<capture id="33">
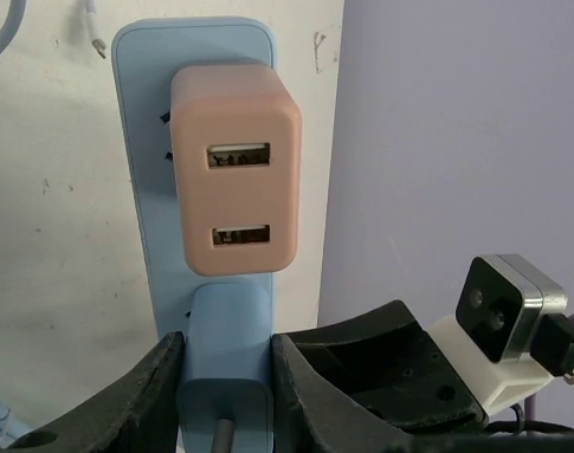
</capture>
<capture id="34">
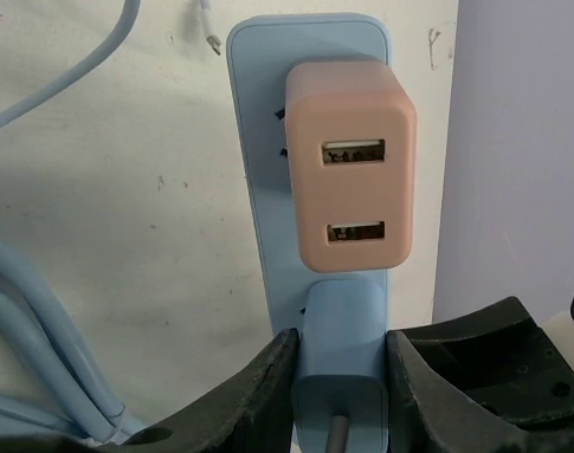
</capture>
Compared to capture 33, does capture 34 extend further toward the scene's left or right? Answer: left
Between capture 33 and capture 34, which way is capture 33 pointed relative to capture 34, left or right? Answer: right
